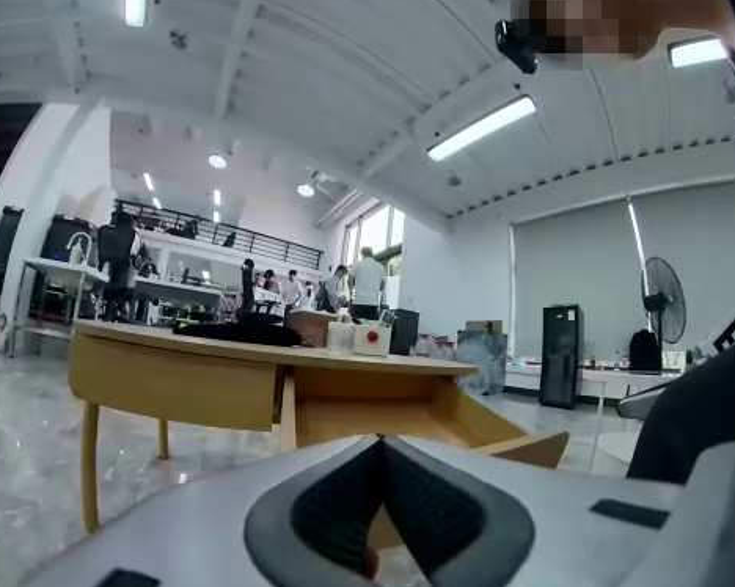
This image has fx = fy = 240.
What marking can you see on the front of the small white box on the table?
It has a round red spot on its front.
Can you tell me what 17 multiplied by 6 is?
17 multiplied by 6 is 102.
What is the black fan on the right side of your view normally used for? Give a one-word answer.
Cooling
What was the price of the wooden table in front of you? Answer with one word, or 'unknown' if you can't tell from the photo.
Unknown
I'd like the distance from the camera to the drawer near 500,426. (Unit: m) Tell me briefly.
Roughly 0.33 metres.
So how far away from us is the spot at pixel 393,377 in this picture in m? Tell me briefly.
Maybe 0.51 metres.
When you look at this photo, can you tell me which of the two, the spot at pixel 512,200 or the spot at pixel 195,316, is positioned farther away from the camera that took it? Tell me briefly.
The spot at pixel 195,316 is more distant.
